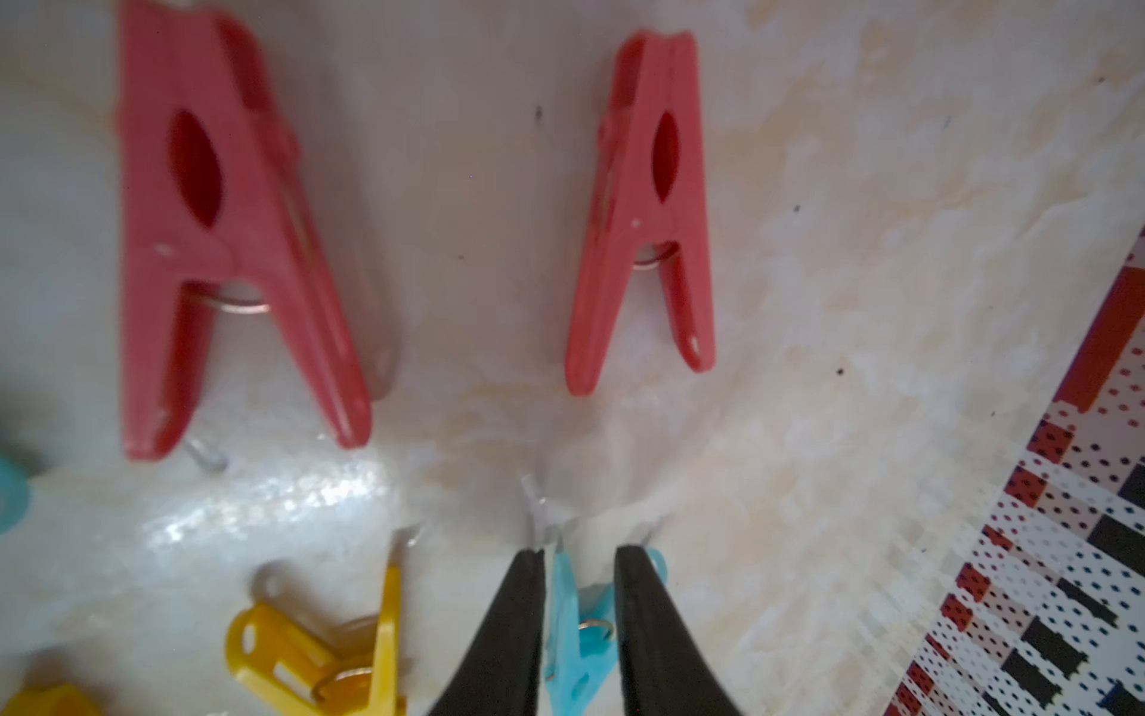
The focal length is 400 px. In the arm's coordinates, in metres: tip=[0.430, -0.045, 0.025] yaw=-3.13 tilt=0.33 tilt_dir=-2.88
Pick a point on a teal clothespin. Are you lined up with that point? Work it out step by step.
Teal clothespin: pixel (562, 595)
Spot straight below the gripper: (566, 553)
Offset right in the image ≈ -0.003 m
Offset up in the image ≈ -0.008 m
Image right, in the arm's axes = (cos(yaw), sin(yaw)) = (cos(-3.13), sin(-3.13)) = (-1.000, -0.012)
Image up, in the arm's axes = (-sin(yaw), cos(yaw)) = (0.012, -1.000)
Move = offset right × image right + offset up × image up = -0.003 × (-1.000, -0.012) + (-0.008) × (0.012, -1.000) = (0.003, 0.008) m
New position = tip + move = (0.430, -0.045) + (0.003, 0.008) = (0.433, -0.037) m
Length of the move = √(0.003² + 0.008²) = 0.009 m
Lined up (within 0.02 m)? 0.009 < 0.02, so yes
